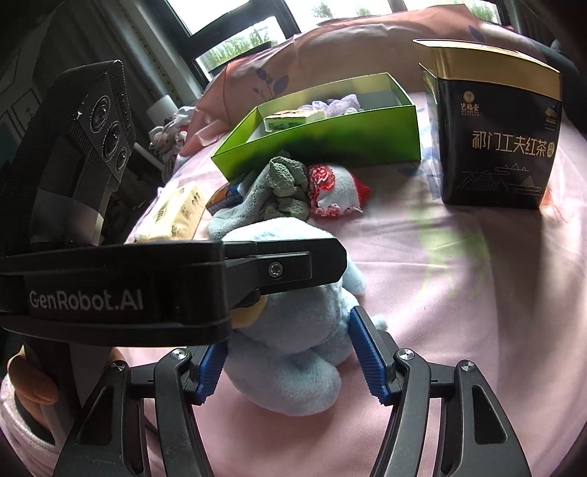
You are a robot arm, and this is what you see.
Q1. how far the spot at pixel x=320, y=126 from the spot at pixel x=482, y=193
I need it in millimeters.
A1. 180

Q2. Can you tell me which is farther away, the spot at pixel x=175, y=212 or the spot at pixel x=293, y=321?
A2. spot at pixel x=175, y=212

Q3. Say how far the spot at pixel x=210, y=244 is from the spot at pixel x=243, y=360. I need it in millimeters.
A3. 77

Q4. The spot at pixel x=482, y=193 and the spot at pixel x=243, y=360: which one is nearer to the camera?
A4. spot at pixel x=243, y=360

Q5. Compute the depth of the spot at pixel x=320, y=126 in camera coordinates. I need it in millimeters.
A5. 220

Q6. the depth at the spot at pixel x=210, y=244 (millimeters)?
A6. 39

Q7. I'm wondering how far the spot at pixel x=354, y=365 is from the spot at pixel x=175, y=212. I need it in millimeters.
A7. 284

